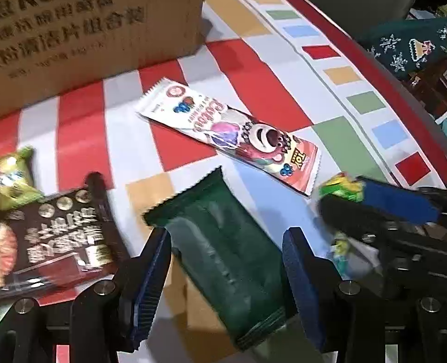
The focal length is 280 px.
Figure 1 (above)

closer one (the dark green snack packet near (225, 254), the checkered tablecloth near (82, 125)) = The dark green snack packet.
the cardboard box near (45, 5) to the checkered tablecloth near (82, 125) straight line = 9 centimeters.
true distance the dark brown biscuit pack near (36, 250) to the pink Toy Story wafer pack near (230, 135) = 13 centimeters.
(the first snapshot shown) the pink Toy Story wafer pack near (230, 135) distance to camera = 18 centimeters.
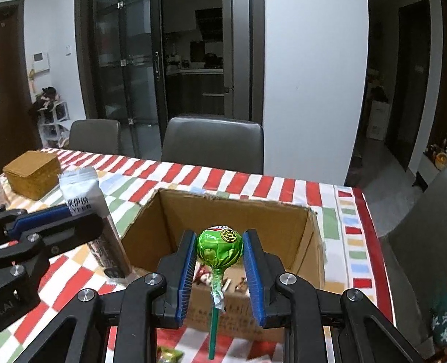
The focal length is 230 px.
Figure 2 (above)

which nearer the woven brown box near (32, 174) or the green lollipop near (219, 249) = The green lollipop.
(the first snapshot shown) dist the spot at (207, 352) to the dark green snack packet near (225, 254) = 5 centimeters.
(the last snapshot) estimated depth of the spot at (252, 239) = 11 centimeters.
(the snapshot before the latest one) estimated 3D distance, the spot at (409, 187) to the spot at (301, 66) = 14 centimeters.
